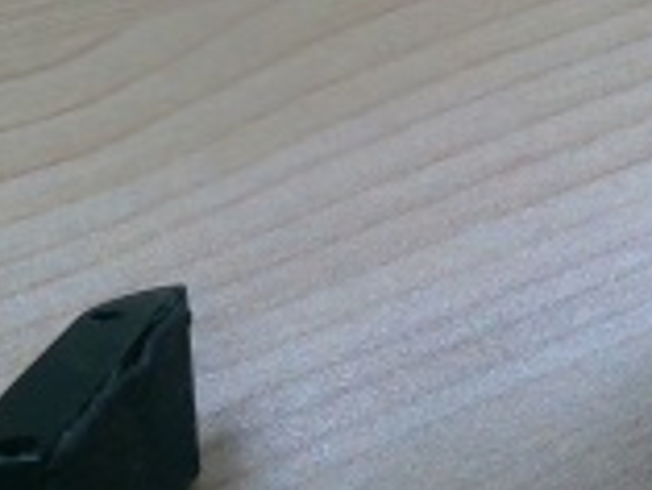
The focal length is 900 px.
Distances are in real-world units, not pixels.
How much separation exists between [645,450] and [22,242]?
86 millimetres

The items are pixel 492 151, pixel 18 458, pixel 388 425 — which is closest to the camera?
pixel 18 458

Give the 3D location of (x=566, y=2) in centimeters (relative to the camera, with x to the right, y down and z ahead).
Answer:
(3.9, -3.9, 14.6)

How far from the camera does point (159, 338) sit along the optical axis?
0.09 m

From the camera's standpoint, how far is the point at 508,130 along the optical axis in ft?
0.43

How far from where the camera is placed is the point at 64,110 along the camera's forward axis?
0.455ft

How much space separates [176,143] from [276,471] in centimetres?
5.2

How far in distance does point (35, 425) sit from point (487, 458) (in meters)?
0.06

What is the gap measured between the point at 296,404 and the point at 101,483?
41 mm

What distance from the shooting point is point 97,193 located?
13.0 cm

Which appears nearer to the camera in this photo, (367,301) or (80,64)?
(367,301)

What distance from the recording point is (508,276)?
0.12 m

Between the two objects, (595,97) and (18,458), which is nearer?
(18,458)

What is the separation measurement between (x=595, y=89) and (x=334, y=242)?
0.05m

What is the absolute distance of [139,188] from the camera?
5.11 inches

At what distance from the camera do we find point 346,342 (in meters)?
0.11

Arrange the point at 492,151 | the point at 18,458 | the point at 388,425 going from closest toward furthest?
1. the point at 18,458
2. the point at 388,425
3. the point at 492,151

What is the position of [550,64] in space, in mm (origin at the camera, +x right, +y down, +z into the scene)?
(35, -28, 138)

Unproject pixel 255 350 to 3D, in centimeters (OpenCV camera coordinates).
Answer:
(-0.9, 1.3, 11.4)

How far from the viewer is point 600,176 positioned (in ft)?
0.41

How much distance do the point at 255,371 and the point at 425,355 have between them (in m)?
0.02

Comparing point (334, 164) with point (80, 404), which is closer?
point (80, 404)

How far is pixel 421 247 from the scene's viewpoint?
0.399 ft
